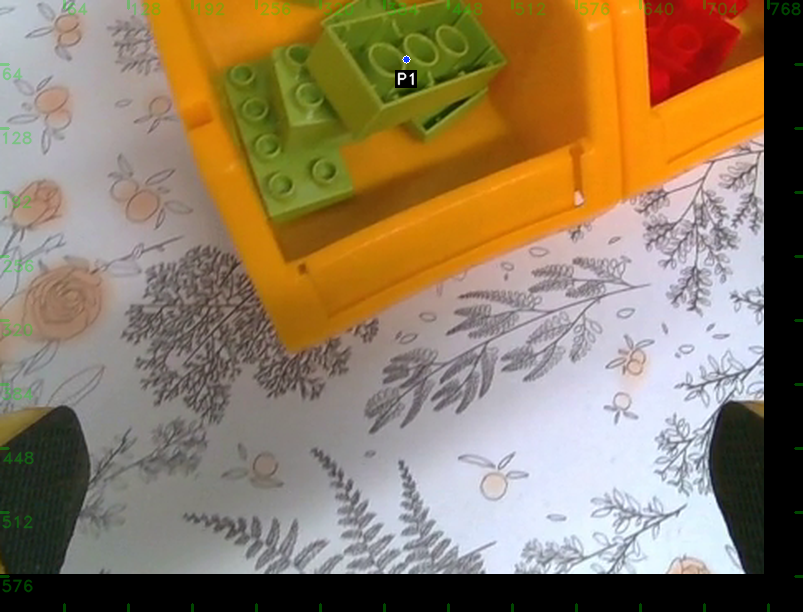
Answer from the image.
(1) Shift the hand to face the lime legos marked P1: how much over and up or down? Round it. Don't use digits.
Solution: Zero centimetres to the right / two centimetres up.
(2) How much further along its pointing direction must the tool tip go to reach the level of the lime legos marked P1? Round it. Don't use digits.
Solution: Fourteen centimetres.
